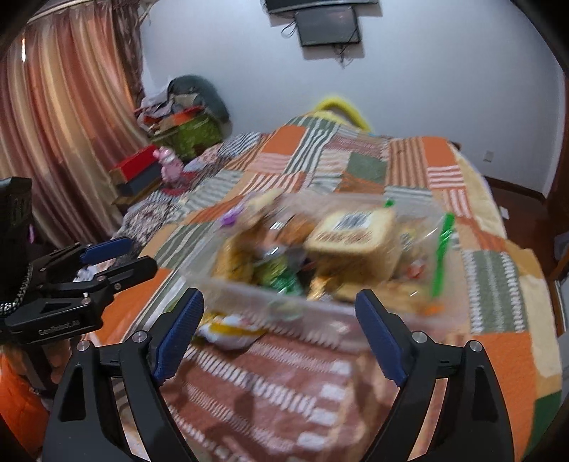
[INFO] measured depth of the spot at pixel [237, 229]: 20.7 cm.
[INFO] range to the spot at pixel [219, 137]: 171.4 cm.
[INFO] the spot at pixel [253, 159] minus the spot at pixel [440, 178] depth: 24.2 cm.
